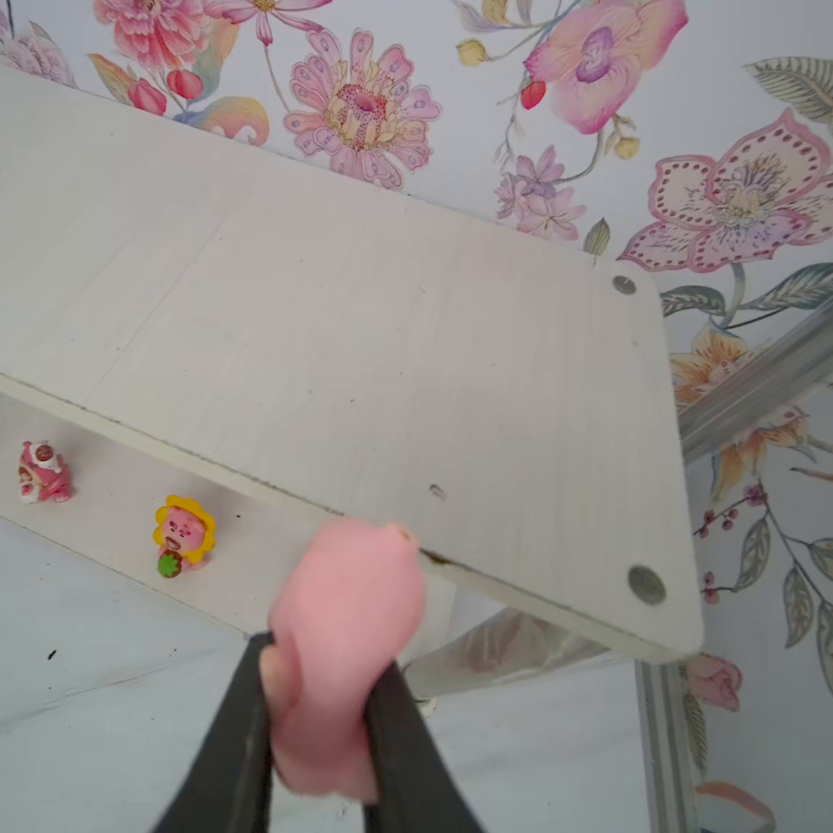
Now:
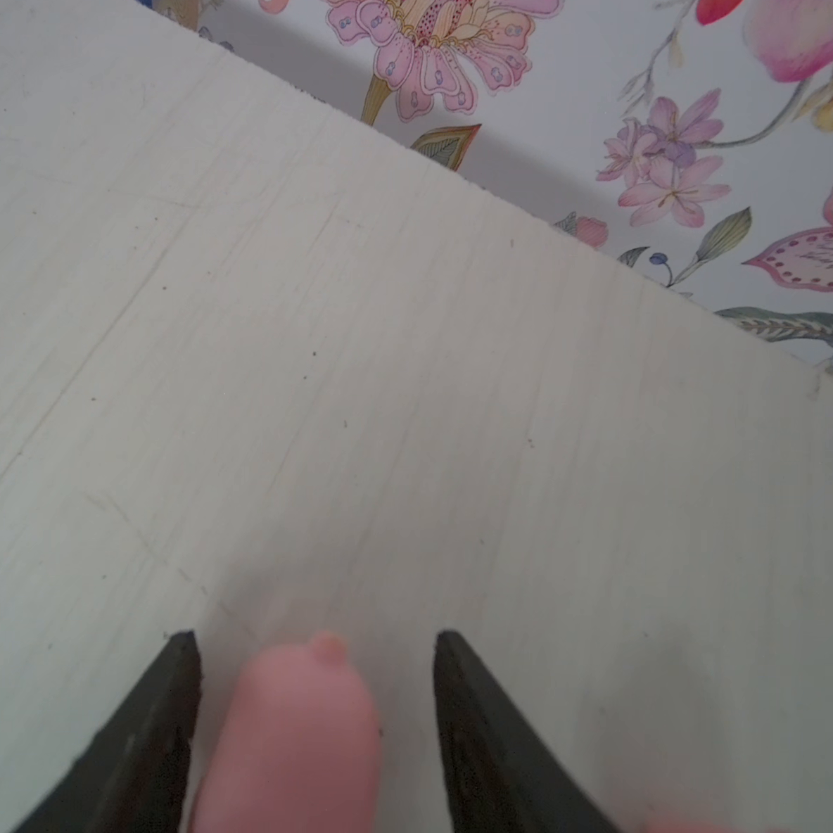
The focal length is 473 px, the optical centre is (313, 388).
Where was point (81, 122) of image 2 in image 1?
[168, 178]
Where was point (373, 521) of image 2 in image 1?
[339, 325]
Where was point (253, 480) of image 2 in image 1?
[275, 311]
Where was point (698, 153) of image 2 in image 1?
[556, 187]
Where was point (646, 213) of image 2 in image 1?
[538, 235]
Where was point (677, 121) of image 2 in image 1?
[535, 169]
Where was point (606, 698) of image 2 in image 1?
[472, 390]
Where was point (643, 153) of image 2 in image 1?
[521, 194]
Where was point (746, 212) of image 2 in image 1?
[603, 221]
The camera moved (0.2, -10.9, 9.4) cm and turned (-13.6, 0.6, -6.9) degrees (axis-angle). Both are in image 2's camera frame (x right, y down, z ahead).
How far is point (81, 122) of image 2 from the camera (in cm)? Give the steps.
In image 1: (168, 178)
Lens distortion: small, but non-square pixels can throw off triangulation
Depth by eye ≈ 14.3 cm
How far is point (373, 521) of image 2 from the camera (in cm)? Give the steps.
In image 1: (339, 325)
Lens distortion: small
With the camera's turn undone = (339, 325) rotated by (13.6, -0.6, 6.9) degrees = (350, 209)
Parallax in y = 209 − 521 = -312 px
Pixels from centre = 209 − 388 = -179 px
Depth = (focal length × move down − pixels from centre × move ahead) / parallax = (473 × (-10.9) − (-179) × 9.4) / (-312) = (-5155.7 − (-1682.6)) / (-312) = -3473.1 / (-312) = 11.1 cm
